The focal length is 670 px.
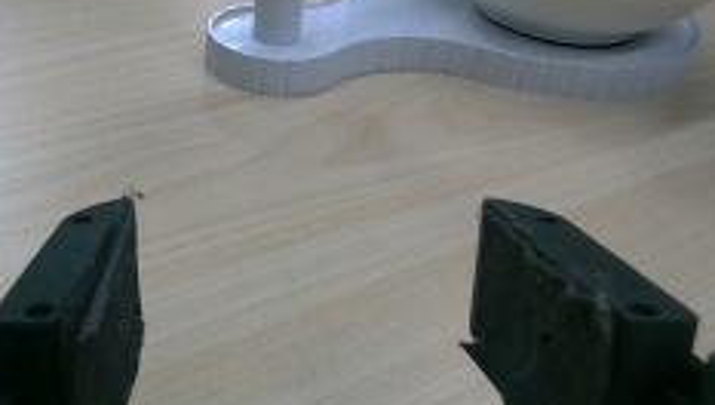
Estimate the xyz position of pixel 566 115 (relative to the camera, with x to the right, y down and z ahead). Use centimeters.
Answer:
(8.2, -3.5, 28.5)

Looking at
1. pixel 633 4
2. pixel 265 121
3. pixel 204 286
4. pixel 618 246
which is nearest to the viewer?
pixel 204 286

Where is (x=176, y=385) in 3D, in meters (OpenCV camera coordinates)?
(-0.041, 0.041, 0.147)

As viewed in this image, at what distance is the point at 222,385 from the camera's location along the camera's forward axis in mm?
149

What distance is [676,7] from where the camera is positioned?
0.922 feet

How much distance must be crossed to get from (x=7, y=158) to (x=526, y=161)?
17.9 centimetres

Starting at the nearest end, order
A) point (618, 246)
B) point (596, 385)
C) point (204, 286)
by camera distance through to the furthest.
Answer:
point (596, 385) → point (204, 286) → point (618, 246)

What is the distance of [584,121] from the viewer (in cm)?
28.2

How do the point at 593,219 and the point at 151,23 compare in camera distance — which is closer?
the point at 593,219

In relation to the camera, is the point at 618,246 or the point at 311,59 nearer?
the point at 618,246

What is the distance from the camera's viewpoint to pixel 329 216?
20.6 centimetres

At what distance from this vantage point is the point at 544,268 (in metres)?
0.087

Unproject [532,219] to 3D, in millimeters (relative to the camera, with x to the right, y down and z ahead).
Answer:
(24, 2, 98)

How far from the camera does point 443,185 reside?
0.230m

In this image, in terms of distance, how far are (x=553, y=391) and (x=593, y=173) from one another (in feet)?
0.589

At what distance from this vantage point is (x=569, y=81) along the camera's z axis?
293 millimetres

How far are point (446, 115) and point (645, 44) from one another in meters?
0.114

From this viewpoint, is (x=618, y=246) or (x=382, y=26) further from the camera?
(x=382, y=26)

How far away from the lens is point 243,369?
0.505 ft

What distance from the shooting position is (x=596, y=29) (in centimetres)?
29.2

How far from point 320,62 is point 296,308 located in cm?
12.4

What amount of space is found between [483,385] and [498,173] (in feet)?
0.313
